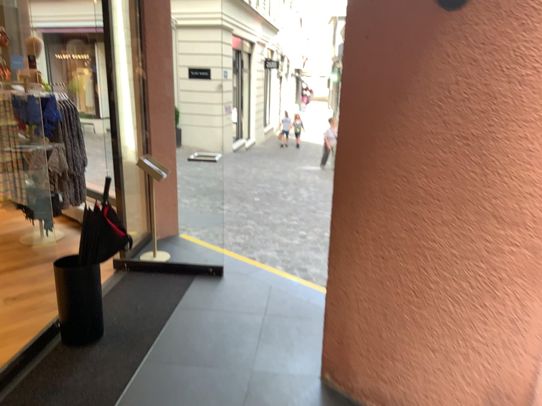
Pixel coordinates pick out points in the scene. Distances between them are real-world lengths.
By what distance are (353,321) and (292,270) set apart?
1.66m

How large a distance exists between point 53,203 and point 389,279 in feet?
11.1

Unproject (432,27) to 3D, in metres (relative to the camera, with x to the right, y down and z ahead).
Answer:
(0.61, -0.65, 1.67)

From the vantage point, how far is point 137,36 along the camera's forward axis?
3.89m

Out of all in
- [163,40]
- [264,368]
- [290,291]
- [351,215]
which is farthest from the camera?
[163,40]

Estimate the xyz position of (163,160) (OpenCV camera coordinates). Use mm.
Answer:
(-982, -404, 4297)

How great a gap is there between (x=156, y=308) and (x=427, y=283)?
182 cm

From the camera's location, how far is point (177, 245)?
3971 millimetres

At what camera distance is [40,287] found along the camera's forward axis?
3.26 metres

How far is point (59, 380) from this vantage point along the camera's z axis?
7.48 feet

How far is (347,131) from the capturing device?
202cm

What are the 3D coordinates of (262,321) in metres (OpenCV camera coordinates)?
(-0.03, 0.75, 2.88)

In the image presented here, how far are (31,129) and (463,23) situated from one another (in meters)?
3.50

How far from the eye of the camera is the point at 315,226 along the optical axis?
4902 millimetres

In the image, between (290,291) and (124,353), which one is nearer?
(124,353)

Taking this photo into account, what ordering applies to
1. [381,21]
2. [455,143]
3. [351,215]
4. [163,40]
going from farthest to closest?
[163,40] → [351,215] → [381,21] → [455,143]

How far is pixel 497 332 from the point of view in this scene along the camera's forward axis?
1.72 m

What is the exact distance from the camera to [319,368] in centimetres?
244

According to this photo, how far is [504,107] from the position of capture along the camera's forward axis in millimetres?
1554

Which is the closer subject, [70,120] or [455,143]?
[455,143]

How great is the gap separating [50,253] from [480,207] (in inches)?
140

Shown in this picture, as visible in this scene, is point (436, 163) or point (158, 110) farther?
point (158, 110)

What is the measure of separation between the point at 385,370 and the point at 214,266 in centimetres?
173
